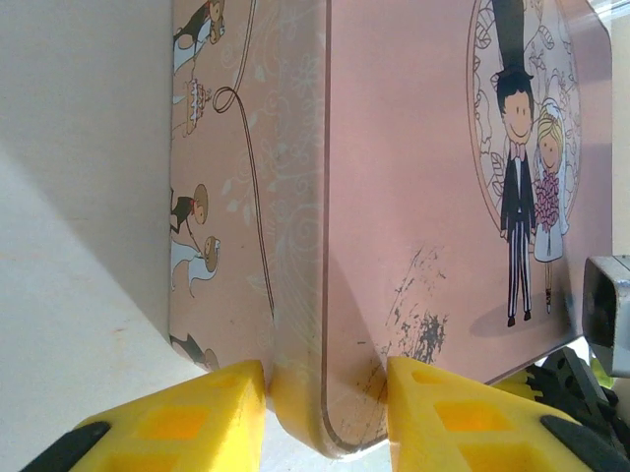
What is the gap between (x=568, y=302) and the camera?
0.602 feet

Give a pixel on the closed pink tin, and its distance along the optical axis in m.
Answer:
(413, 177), 0.103 m

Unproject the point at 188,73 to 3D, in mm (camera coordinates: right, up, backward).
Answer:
(-42, 54, -128)

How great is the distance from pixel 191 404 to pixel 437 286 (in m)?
0.072

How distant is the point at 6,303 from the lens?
11.1cm

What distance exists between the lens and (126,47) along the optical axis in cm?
13.1

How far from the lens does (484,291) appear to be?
0.425 feet

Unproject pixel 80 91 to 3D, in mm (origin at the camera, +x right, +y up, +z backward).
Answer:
(-75, 46, -122)

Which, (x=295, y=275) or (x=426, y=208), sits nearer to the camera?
(x=295, y=275)

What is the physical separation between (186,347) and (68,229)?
53mm

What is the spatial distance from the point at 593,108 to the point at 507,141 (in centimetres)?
11.0

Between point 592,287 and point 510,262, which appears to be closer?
point 510,262

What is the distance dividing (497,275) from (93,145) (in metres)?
0.143

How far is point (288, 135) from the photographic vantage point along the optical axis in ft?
0.283

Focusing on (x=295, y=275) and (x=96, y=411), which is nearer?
(x=295, y=275)

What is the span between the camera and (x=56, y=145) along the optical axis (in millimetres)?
118

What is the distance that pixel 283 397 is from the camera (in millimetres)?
89

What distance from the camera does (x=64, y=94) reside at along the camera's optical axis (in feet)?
0.391
